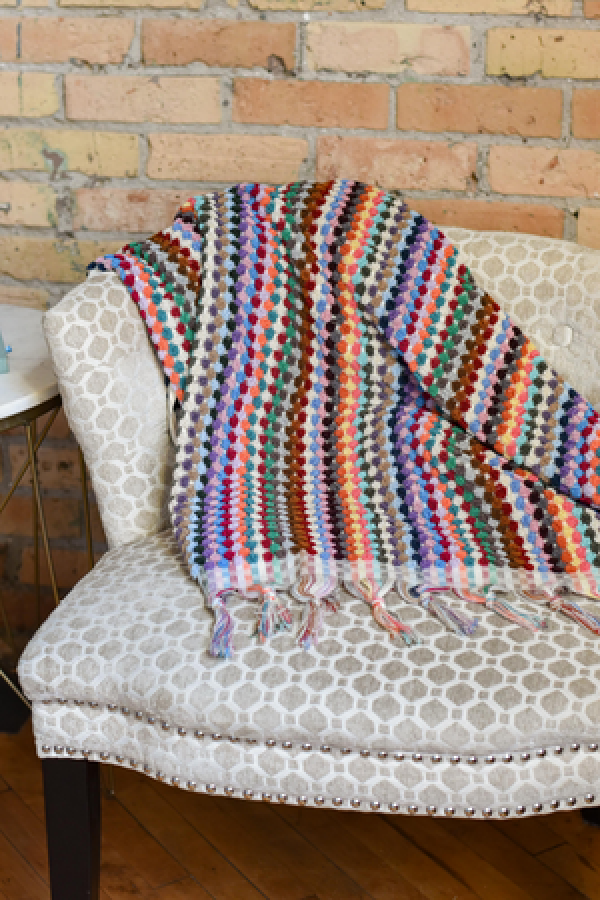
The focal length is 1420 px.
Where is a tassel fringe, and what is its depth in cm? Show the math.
Pixel: (381, 609)
Edges: (357, 583), (413, 643)
Span in the image = sqrt((413 - 357)^2 + (643 - 583)^2) = 82 px
Real span: about 8.4 cm
Distance from the camera = focal length * real span / span in the image = 1420 * 8.4 / 82 = 145.5 cm
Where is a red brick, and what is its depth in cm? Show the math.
Pixel: (481, 109)
Edges: (399, 107), (561, 113)
Span in the image = sqrt((561 - 399)^2 + (113 - 107)^2) = 162 px
Real span: about 20.5 cm
Distance from the camera = focal length * real span / span in the image = 1420 * 20.5 / 162 = 179.7 cm
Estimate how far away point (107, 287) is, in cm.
157.6
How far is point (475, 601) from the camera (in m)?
1.448
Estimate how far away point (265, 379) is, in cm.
163.1
